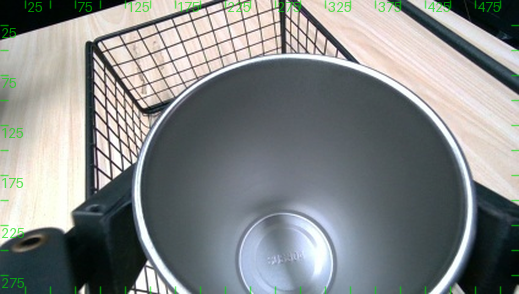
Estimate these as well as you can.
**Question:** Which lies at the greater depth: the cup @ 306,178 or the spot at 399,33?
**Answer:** The spot at 399,33.

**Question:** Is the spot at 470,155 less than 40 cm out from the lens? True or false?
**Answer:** True.

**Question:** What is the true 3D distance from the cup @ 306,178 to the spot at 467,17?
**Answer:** ~154.2 cm.

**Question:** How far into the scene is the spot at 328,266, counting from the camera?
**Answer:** ~10.8 cm.

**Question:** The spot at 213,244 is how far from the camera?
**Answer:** ~9.9 cm.

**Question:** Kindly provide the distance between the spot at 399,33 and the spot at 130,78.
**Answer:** ~28.4 cm.

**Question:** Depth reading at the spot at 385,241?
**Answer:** ~8.6 cm.

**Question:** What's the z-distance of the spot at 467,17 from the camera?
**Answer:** ~119.3 cm.

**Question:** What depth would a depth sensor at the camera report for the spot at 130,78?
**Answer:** ~27.9 cm.

